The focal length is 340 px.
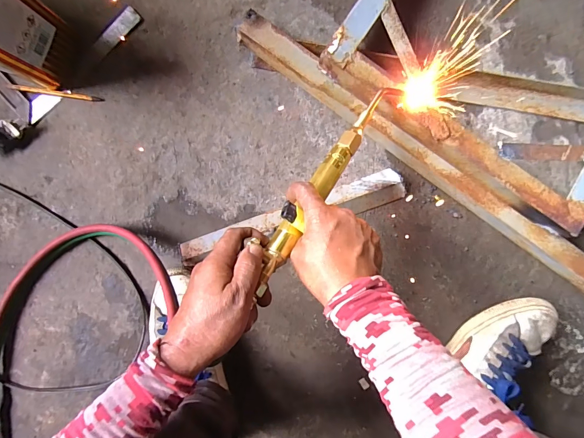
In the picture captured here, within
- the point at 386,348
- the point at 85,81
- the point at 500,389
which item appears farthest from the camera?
the point at 85,81

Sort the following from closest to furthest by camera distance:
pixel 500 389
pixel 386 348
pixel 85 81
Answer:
pixel 386 348, pixel 500 389, pixel 85 81

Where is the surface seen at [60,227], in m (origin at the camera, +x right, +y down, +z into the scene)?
(-0.379, 0.013, 0.532)

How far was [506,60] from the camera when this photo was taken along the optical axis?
599 millimetres

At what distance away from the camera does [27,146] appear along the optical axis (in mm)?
522

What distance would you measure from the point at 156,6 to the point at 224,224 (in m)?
0.368

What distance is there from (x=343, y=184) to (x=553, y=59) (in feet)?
1.364

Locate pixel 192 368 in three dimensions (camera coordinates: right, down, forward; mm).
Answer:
(-82, 123, 274)

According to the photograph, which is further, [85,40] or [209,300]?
[85,40]

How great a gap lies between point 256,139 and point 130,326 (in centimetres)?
37.3

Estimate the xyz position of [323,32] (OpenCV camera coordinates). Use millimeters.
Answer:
(51, -308, 569)

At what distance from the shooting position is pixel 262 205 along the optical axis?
56.3 centimetres

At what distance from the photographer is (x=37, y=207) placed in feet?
1.741

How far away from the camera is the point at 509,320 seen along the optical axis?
50.1 centimetres

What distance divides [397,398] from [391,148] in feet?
1.351

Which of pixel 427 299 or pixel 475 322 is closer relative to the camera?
pixel 475 322

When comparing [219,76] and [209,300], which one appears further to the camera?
[219,76]

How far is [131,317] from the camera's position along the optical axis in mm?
546

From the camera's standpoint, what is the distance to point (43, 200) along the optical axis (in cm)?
53.2

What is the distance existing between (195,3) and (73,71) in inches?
8.71

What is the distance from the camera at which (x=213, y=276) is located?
300mm

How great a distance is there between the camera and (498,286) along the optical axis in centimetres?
59.9

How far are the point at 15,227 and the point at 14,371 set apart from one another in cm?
24.0
